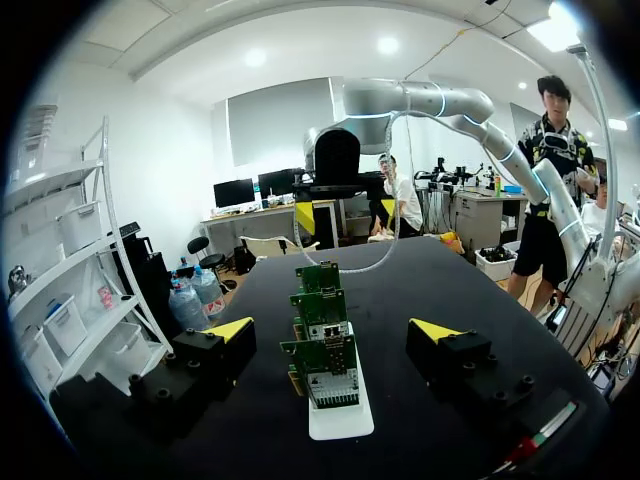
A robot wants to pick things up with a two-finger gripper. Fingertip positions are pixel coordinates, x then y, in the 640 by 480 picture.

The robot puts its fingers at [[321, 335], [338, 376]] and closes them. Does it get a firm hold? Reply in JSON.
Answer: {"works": true}

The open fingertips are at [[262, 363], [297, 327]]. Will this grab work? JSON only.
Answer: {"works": false, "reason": "misses"}

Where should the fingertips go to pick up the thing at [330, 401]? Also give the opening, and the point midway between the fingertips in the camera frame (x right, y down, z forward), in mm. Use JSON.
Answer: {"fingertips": [[273, 357], [366, 339]], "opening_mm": 87, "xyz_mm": [-9, 95, 172]}

